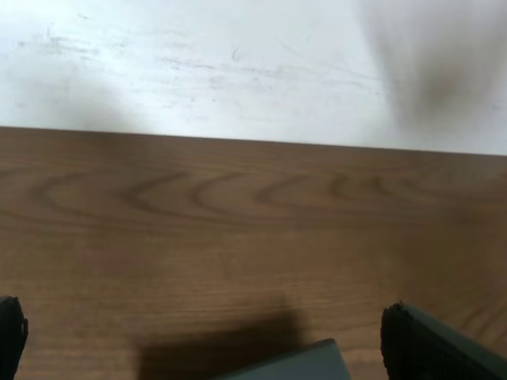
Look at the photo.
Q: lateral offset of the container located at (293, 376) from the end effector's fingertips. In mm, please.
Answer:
Right by 86 millimetres.
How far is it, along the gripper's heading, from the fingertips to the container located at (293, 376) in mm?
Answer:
Around 168 millimetres.
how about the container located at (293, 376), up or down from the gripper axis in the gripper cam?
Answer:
Down.
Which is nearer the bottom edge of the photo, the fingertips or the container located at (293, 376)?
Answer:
The container located at (293, 376).
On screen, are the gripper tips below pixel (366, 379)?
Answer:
No.
